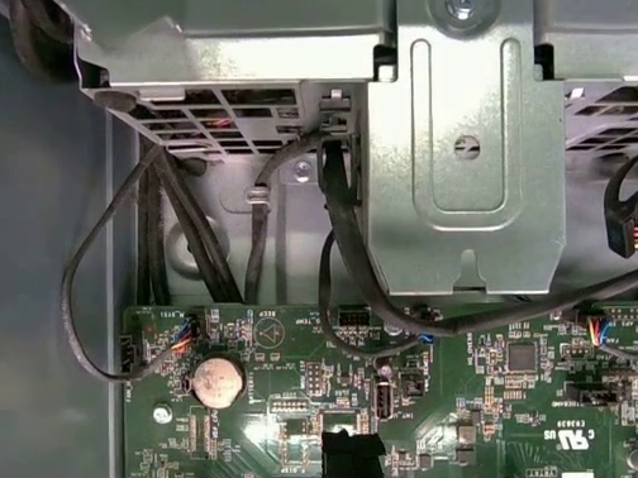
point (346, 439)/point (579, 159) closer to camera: Point (346, 439).
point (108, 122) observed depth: 20 cm.
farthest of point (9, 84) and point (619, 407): Point (619, 407).
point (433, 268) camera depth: 12 cm.
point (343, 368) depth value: 20 cm.
